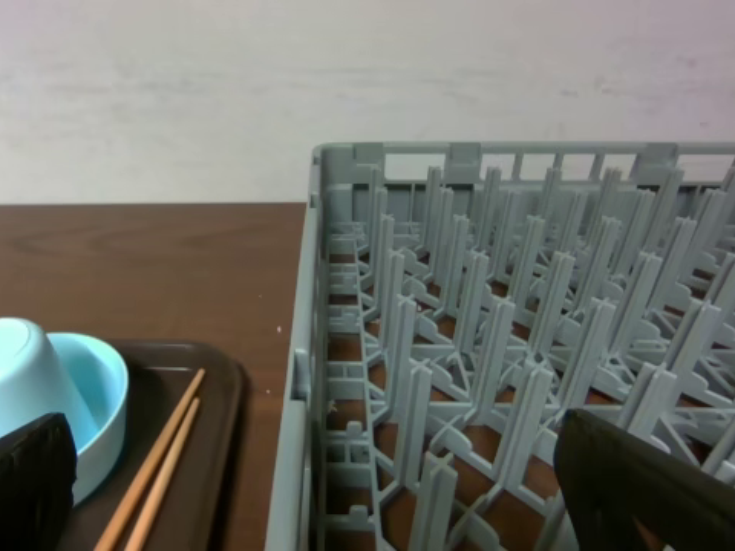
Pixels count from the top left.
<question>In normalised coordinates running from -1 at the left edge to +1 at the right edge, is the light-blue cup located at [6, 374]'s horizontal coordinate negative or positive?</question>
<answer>negative</answer>
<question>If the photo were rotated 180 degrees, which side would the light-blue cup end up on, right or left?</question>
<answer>right</answer>
